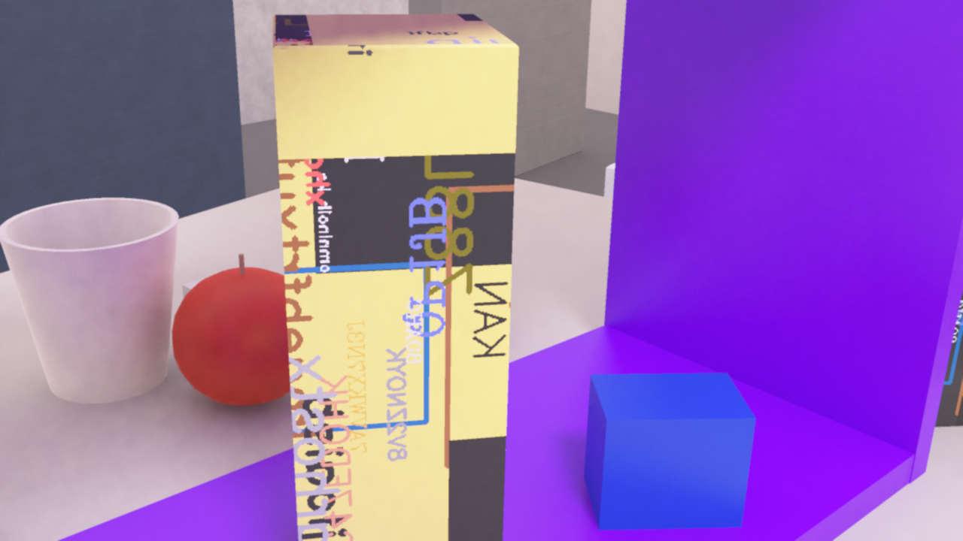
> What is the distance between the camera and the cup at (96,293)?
482 millimetres
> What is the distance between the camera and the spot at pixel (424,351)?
304 millimetres
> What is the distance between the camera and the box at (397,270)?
293 millimetres
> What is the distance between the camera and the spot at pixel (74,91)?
2177 millimetres
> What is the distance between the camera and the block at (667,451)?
384 millimetres
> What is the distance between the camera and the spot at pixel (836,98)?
441 millimetres
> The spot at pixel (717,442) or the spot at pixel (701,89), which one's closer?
The spot at pixel (717,442)
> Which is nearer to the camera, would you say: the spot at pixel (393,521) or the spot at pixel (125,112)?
The spot at pixel (393,521)
